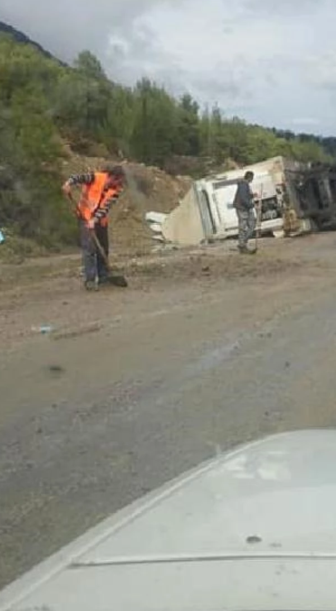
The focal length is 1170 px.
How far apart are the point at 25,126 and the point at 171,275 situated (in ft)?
33.7

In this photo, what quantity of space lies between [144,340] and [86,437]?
4812 millimetres

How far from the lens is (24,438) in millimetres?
7667

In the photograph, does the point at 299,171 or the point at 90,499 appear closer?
the point at 90,499

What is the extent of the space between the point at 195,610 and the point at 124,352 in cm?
910

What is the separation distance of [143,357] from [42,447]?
386 centimetres

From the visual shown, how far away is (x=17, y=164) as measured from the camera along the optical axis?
89.5ft

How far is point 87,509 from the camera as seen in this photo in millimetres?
5887

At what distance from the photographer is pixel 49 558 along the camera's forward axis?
10.2 ft

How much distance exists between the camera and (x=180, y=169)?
64147 millimetres

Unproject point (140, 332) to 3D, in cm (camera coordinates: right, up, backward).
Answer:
(-30, -30, -1314)

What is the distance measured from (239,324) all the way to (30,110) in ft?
65.5

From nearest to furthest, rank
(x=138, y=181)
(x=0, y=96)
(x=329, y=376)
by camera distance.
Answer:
(x=329, y=376)
(x=0, y=96)
(x=138, y=181)

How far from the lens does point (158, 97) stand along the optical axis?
63.9 metres

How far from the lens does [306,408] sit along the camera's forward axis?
27.3ft

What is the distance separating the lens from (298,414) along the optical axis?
26.6 feet

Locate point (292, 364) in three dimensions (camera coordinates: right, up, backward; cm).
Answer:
(112, -53, -1050)

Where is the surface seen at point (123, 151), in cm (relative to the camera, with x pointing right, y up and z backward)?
(-211, 721, -5441)

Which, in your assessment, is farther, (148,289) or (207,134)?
(207,134)

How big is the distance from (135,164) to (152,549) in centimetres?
4835

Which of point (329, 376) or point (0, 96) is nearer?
point (329, 376)

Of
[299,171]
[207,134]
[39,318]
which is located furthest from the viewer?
[207,134]

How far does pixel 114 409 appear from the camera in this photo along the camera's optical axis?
8.59 meters
